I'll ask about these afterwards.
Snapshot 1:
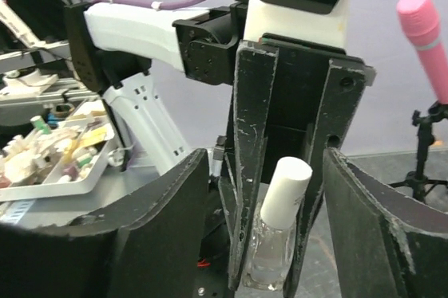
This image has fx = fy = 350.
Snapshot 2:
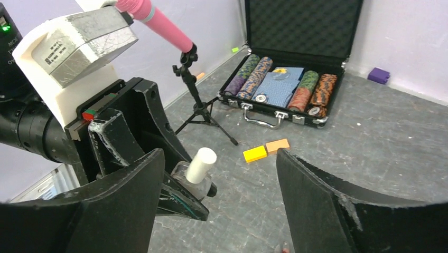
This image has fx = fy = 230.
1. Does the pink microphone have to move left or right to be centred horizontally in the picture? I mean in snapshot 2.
right
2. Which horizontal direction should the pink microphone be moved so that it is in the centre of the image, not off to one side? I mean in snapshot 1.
left
